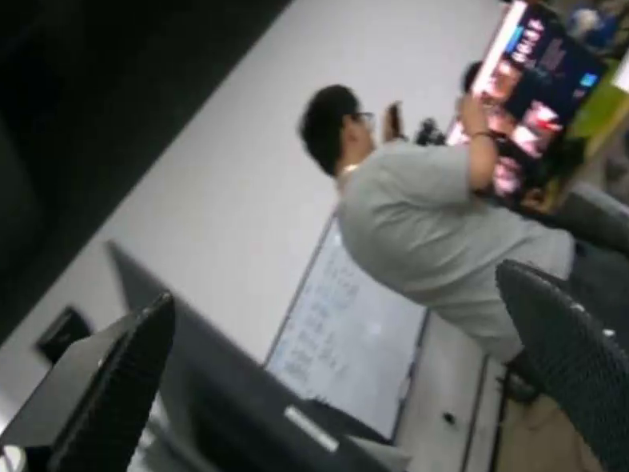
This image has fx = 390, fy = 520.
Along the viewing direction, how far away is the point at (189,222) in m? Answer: 2.94 metres, roughly.
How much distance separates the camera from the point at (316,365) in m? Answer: Around 2.61 metres.
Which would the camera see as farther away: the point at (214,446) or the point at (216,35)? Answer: The point at (216,35) is further.
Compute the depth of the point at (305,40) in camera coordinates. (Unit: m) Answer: I'd say 3.77 metres.
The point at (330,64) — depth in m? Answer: About 3.67 metres from the camera.
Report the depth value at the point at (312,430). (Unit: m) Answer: 0.55 metres from the camera.
